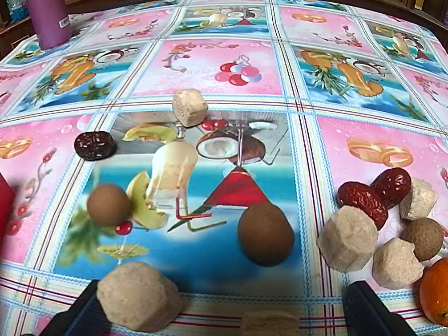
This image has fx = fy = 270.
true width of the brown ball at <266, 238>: 22 millimeters
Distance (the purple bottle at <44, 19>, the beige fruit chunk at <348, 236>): 483 millimeters
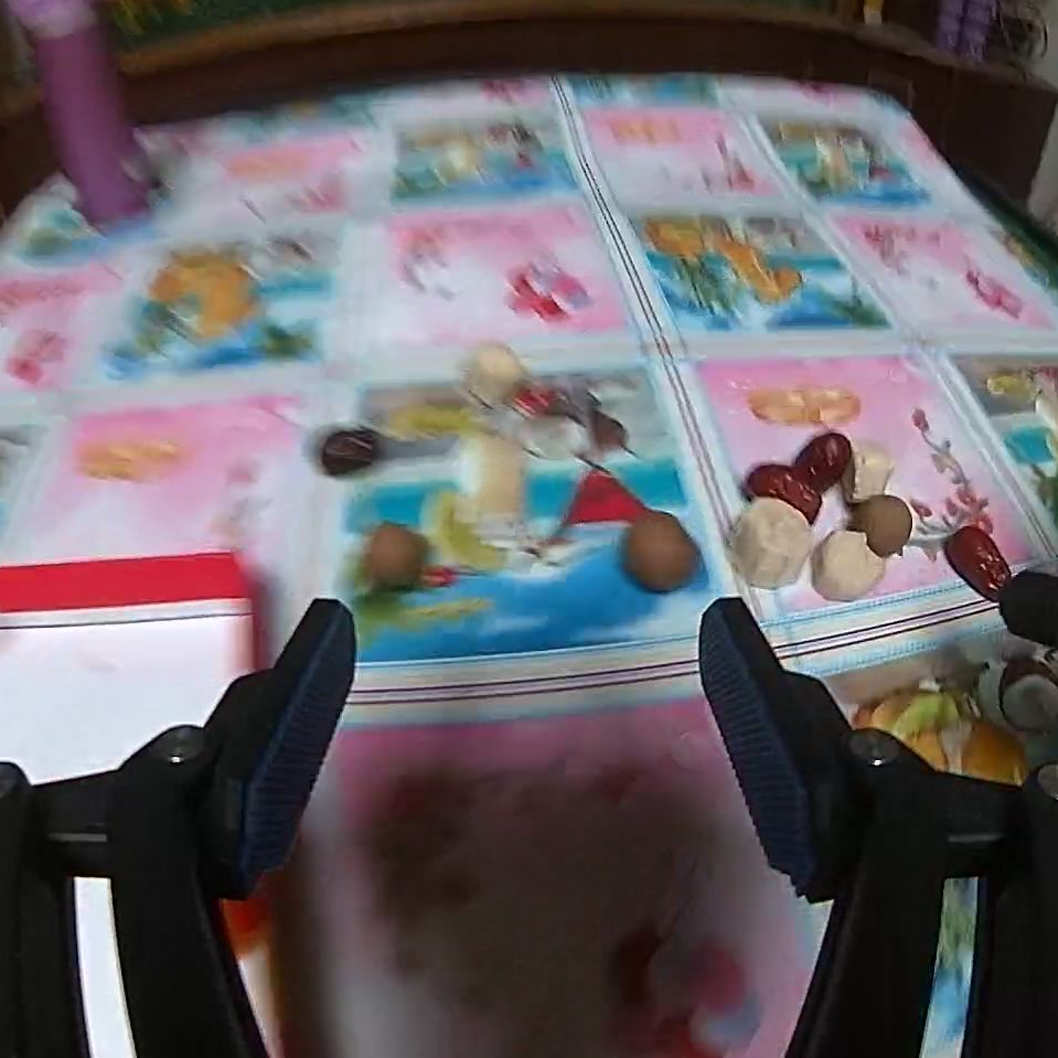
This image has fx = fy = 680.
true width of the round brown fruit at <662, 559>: 23 millimeters
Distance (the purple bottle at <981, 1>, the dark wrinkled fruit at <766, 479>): 1482 millimeters
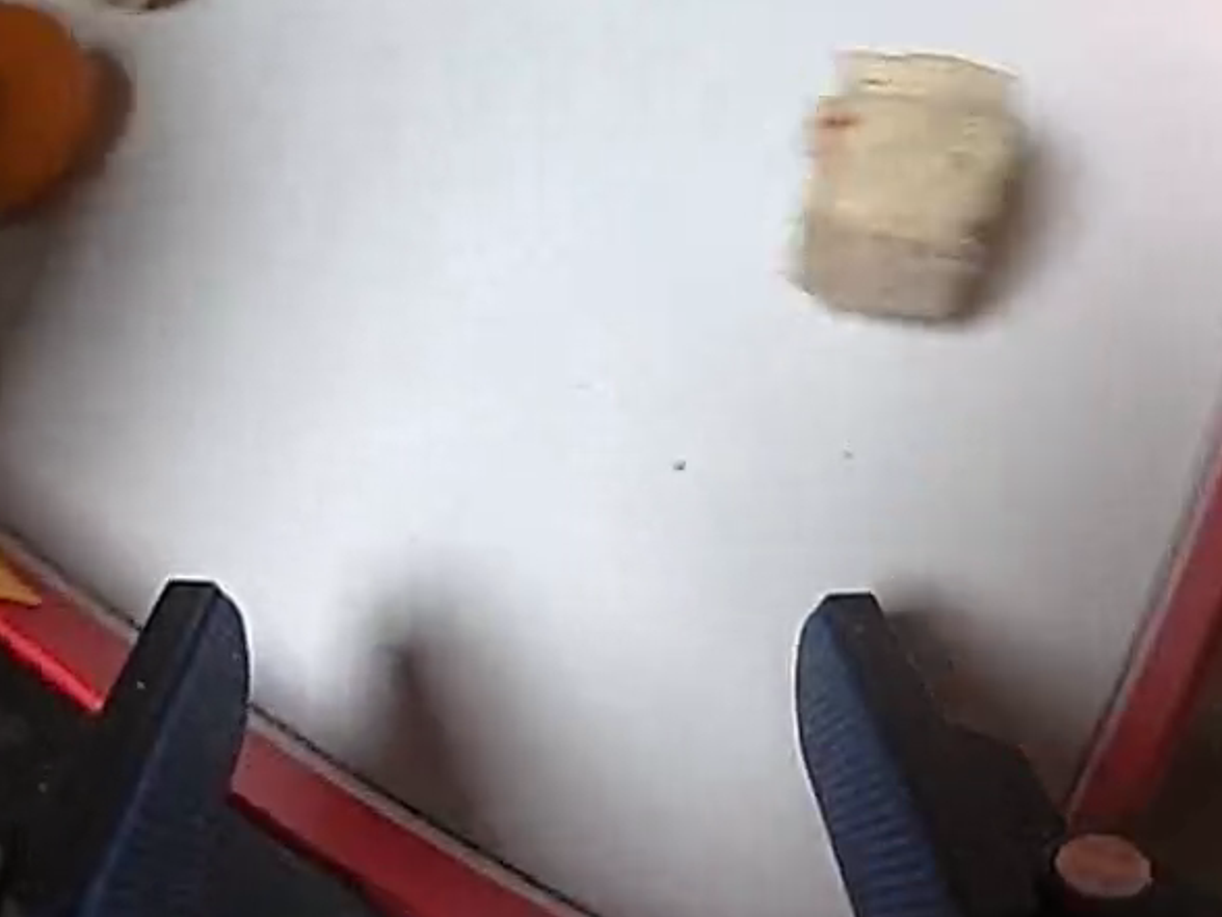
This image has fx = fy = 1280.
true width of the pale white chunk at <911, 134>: 20 millimeters
